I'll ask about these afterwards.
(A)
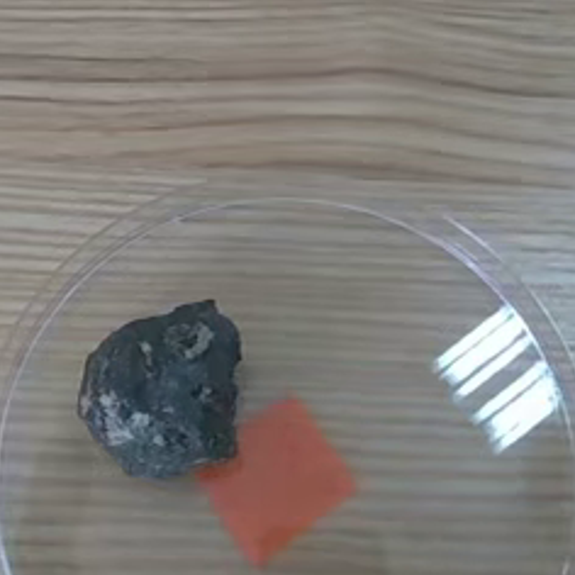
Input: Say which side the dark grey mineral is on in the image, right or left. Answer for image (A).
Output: Left.
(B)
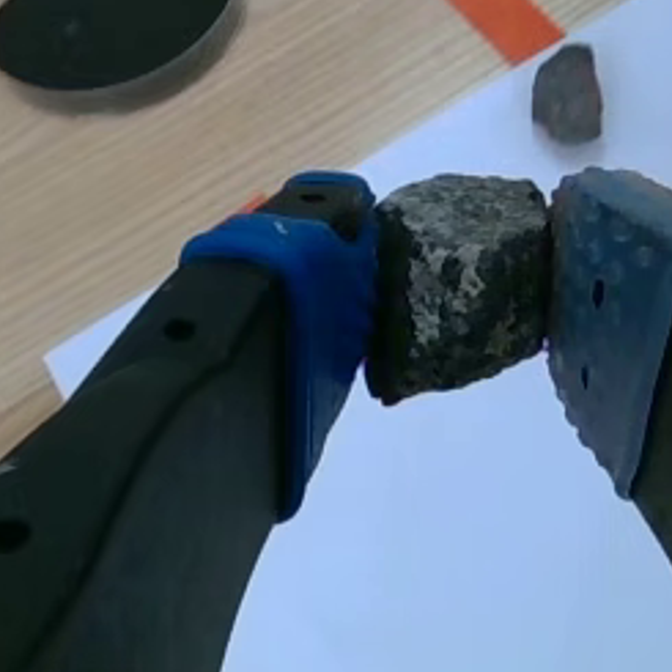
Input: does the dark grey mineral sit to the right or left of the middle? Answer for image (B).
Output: Right.
